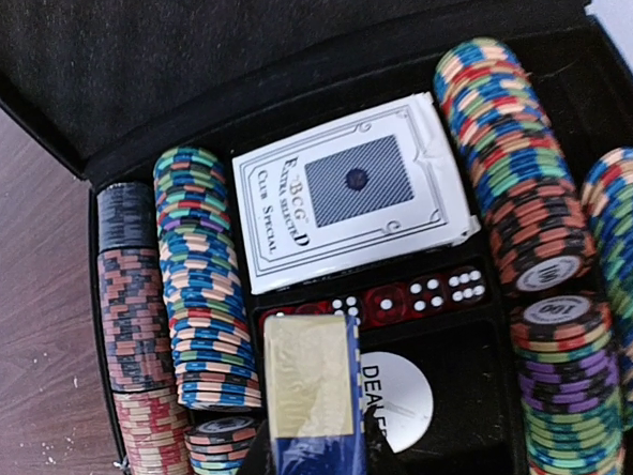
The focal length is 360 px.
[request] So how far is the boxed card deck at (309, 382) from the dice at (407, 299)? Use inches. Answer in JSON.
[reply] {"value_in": 2.8}
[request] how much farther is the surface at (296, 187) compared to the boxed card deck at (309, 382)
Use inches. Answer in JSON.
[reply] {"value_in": 2.9}
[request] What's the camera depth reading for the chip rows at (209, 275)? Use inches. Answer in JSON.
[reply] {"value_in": 5.8}
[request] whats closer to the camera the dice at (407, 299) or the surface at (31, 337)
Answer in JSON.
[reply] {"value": "dice at (407, 299)"}
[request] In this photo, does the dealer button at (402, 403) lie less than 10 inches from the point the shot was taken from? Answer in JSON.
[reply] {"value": true}
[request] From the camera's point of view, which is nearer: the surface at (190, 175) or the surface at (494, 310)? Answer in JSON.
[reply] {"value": "surface at (494, 310)"}
